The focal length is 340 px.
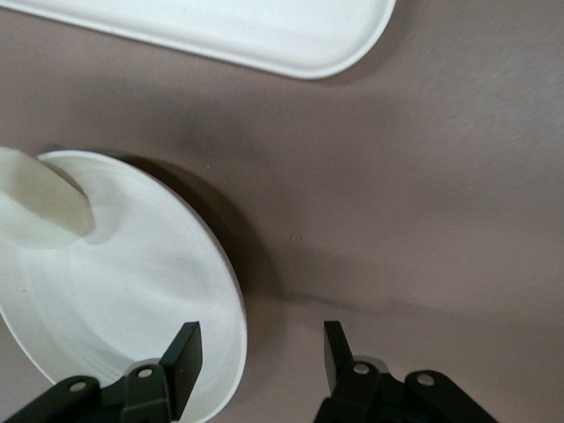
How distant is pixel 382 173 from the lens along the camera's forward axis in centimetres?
16.9

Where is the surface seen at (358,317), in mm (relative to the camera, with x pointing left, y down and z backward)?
(-43, 60, -196)

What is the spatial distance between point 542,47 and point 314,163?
10.6 cm

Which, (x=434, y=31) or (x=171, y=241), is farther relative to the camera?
(x=171, y=241)

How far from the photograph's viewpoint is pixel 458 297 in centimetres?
17.6

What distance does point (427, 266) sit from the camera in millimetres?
176

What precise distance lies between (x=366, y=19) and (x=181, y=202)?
126 millimetres

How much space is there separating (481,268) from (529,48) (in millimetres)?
100

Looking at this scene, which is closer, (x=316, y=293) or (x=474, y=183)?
(x=474, y=183)

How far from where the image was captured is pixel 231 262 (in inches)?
8.26

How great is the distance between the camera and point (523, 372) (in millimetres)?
177

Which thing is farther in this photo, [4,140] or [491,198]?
[4,140]

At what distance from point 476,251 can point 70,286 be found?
27.1 cm

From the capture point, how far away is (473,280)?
0.171 metres

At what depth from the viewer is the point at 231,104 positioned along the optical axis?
0.595 feet

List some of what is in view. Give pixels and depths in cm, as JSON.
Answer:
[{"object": "bun", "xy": [40, 211], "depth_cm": 18.8}, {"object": "plate", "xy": [132, 300], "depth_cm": 23.6}]

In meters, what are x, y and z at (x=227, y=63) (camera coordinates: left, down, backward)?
(0.029, -0.078, -0.176)

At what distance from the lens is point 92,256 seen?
0.774 ft
